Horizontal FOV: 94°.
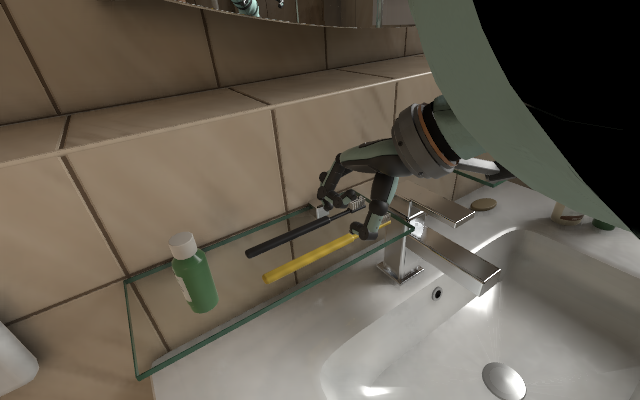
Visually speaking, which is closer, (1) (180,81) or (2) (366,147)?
(2) (366,147)

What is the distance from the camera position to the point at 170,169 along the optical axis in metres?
0.325

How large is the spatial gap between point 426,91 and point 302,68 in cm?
21.6

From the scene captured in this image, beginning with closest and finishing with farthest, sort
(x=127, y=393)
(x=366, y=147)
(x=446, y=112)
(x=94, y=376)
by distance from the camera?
(x=446, y=112) < (x=366, y=147) < (x=94, y=376) < (x=127, y=393)

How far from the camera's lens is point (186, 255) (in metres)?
0.263

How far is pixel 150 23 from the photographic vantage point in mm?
391

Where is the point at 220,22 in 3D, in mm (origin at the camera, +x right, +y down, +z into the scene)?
(-143, -255, 434)

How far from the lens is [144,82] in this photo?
16.25 inches

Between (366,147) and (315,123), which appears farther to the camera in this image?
(315,123)

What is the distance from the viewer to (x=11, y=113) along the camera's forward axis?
35.4 cm

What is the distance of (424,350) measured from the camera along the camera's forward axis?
49.7 centimetres

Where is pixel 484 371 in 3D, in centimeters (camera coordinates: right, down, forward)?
(25.7, 26.8, 47.0)

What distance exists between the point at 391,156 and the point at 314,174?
0.652 feet

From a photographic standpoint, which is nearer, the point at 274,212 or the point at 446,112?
the point at 446,112

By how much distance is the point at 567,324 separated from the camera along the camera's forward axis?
20.48 inches

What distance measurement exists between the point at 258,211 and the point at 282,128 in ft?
0.381

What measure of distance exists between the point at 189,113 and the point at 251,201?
0.422 ft

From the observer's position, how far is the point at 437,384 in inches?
18.07

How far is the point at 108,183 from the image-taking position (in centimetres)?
29.8

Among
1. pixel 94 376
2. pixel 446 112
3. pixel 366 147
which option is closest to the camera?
pixel 446 112

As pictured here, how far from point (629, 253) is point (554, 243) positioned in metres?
0.106

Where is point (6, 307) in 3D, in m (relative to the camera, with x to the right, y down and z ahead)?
(-0.304, 0.104, 0.293)

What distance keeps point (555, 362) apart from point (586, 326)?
0.319 feet
